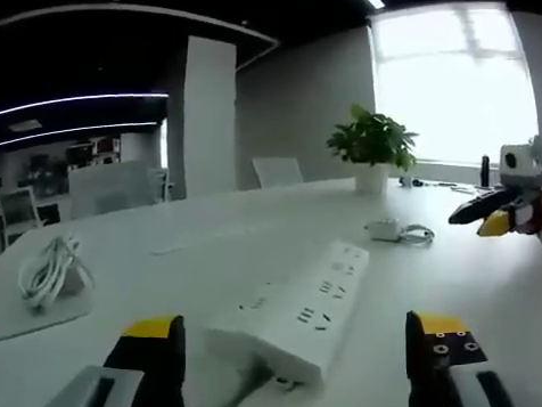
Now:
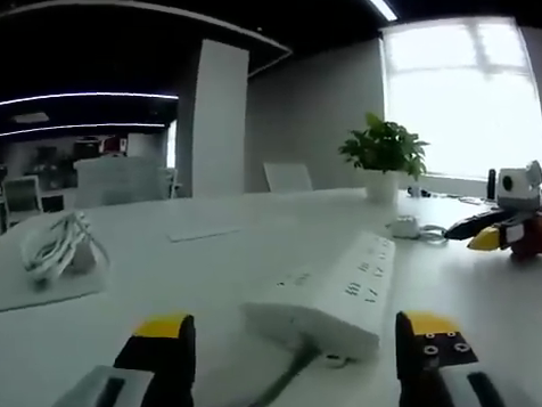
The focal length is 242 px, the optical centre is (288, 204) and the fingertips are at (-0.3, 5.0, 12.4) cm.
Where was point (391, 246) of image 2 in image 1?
[364, 256]
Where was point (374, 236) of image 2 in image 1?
[345, 246]
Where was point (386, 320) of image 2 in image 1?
[344, 341]
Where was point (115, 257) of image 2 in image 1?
[102, 275]
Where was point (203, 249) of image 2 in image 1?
[181, 262]
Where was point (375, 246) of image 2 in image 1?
[344, 260]
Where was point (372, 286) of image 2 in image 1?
[328, 310]
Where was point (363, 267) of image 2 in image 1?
[325, 287]
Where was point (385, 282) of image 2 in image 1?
[347, 301]
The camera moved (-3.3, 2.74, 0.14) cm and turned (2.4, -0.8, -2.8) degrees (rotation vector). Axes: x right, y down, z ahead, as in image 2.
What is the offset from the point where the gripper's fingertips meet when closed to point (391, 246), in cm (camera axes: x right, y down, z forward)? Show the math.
Same point in image 1: (364, 256)
Lens distortion: too large to triangulate
Depth ≈ 26.8 cm
Right of the camera ≈ 12.2 cm
Down from the camera ≈ 5.1 cm
From the fingertips = (right, down, depth) - fingertips = (12.2, 5.1, 26.8) - (-0.3, 5.0, 12.4) = (12.5, 0.1, 14.4) cm
Is that point where the fingertips would close? no
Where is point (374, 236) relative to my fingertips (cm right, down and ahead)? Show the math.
Same point in image 1: (345, 246)
Lens distortion: too large to triangulate
Depth ≈ 27.6 cm
Right of the camera ≈ 10.2 cm
Down from the camera ≈ 3.9 cm
From the fingertips = (right, down, depth) - fingertips = (10.2, 3.9, 27.6) - (-0.3, 5.0, 12.4) = (10.5, -1.1, 15.2) cm
Is that point where the fingertips would close? no
